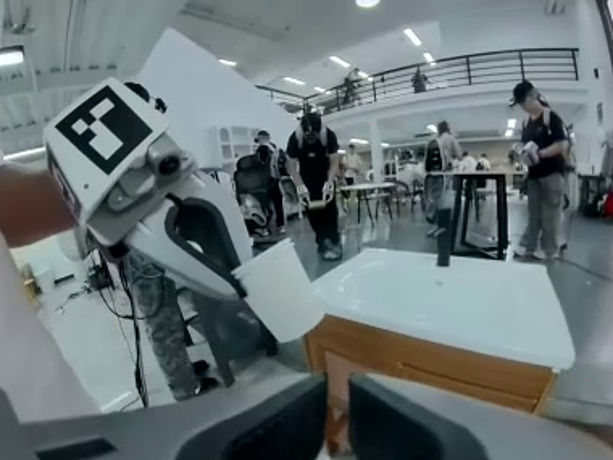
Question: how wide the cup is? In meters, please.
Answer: approx. 0.058 m

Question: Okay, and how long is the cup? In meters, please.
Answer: approx. 0.086 m

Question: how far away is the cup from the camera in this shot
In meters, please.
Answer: approx. 0.208 m

